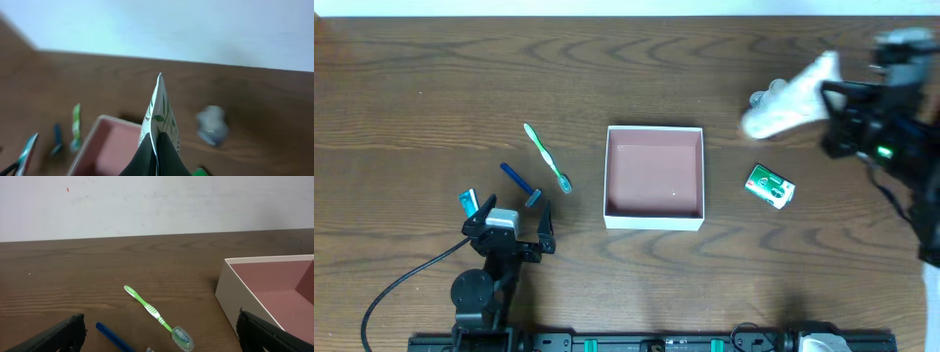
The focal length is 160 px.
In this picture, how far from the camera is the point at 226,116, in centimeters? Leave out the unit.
51
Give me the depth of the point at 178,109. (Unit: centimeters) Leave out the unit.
56
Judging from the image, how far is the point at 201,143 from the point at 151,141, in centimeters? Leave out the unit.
45
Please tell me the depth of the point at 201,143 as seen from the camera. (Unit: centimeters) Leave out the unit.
48
